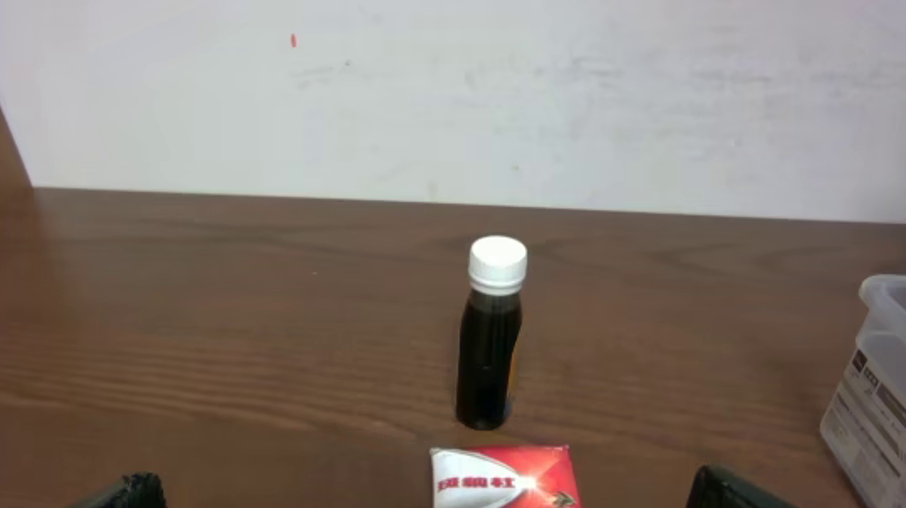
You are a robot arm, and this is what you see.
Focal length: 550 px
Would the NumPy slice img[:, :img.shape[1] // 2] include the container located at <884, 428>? No.
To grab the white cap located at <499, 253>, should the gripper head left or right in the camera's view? Right.
